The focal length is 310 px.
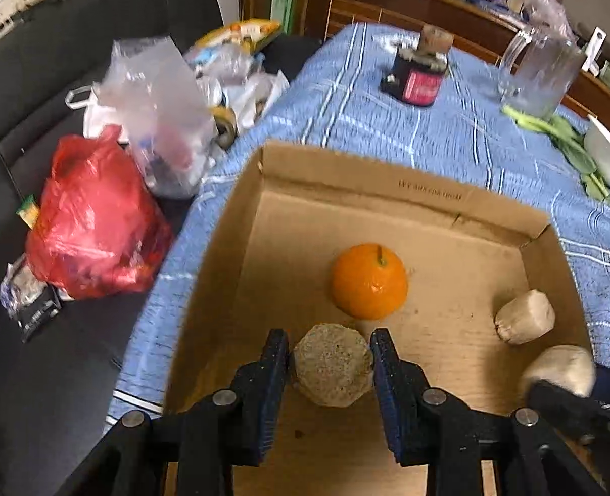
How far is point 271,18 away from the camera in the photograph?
3.622 ft

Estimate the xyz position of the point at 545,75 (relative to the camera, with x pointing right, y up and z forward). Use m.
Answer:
(0.310, 0.234, 0.270)

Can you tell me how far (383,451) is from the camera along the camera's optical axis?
11.3 cm

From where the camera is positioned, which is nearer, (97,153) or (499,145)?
(499,145)

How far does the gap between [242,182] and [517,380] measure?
18.7 centimetres

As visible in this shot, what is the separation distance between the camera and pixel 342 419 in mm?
120

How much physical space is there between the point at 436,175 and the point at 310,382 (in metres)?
0.132

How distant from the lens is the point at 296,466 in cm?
10.7

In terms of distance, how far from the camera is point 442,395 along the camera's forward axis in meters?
0.073

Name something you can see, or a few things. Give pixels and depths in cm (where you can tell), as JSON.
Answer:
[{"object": "red plastic bag", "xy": [93, 229], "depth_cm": 39.4}, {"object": "speckled beige faceted chunk", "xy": [333, 364], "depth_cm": 10.5}, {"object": "black sofa", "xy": [3, 129]}, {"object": "round orange tangerine", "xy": [369, 281], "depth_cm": 13.1}, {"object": "shallow brown cardboard box", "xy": [431, 219], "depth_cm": 18.7}]

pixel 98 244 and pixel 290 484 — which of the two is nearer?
pixel 290 484

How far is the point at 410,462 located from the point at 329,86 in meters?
0.302

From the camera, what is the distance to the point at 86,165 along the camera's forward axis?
0.390m

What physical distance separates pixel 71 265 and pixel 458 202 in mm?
516

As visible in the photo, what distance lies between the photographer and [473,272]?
174mm

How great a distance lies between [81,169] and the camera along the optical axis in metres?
0.381

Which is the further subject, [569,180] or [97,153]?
[97,153]

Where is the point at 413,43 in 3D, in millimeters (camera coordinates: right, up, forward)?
(172, 343, 413)
